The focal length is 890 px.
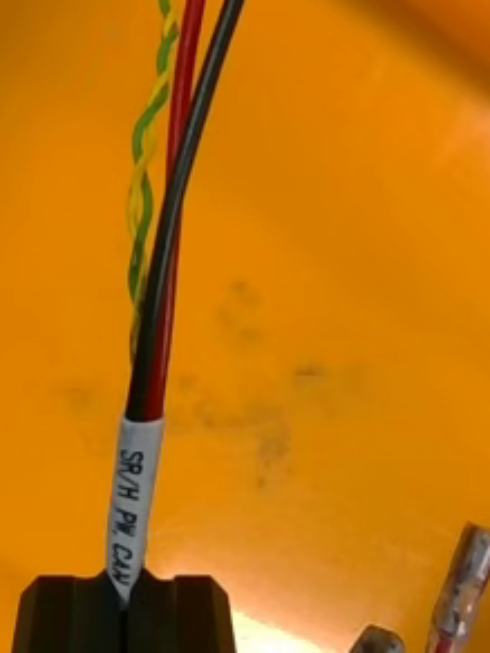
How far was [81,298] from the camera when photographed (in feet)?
0.899

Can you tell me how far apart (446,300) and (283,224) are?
0.192ft

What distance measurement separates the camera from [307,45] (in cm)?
25.0

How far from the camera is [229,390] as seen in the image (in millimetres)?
294

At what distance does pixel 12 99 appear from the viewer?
0.245 m

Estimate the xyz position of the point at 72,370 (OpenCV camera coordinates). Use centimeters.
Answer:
(-5.5, 1.4, 28.4)

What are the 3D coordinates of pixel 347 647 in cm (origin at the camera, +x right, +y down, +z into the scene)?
(3.5, 11.2, 34.4)

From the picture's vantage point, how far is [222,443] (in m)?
0.302

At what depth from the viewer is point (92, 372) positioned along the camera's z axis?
0.285 m

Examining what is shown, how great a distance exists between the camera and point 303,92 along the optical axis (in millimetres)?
256

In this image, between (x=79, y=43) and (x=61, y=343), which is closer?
(x=79, y=43)

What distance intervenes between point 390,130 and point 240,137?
4.5 centimetres

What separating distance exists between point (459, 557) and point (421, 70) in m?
0.171

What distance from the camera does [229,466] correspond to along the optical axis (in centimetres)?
30.6

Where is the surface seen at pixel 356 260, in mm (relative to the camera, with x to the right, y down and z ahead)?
(34, -21, 280)

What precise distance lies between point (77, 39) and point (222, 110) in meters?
0.047

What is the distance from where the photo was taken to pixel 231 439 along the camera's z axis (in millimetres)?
301

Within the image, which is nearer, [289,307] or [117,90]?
[117,90]

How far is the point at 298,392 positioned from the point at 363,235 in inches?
2.20

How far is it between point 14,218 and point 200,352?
7.3 centimetres

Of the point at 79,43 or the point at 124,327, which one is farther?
the point at 124,327
